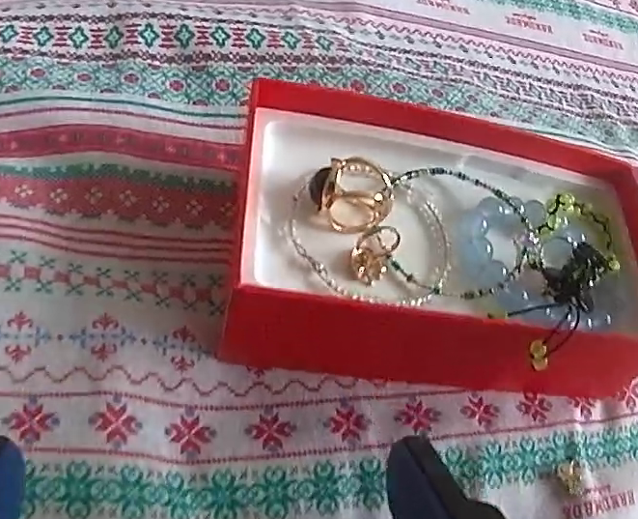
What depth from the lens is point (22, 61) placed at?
242 mm

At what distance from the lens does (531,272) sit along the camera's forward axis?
0.220 meters

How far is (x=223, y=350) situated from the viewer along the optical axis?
0.209m

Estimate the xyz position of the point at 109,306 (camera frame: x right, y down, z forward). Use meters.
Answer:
(-0.074, 0.017, 0.202)

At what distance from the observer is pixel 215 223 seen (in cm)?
24.9

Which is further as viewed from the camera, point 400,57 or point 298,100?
point 400,57

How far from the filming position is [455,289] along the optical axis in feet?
0.697

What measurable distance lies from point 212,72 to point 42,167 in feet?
0.309

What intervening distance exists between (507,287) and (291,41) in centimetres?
16.6

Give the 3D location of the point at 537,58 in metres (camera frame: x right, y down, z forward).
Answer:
(0.154, -0.136, 0.374)

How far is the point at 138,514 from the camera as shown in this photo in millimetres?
167

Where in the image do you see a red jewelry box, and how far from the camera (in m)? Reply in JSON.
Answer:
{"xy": [420, 351], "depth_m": 0.204}

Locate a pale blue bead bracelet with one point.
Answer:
[493,251]

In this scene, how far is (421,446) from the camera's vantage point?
0.369 feet

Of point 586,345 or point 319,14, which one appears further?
point 319,14

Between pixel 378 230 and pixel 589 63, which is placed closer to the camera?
pixel 378 230

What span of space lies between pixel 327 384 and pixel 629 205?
16.1 cm

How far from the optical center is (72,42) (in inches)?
10.33

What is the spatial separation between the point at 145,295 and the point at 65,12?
0.546 ft
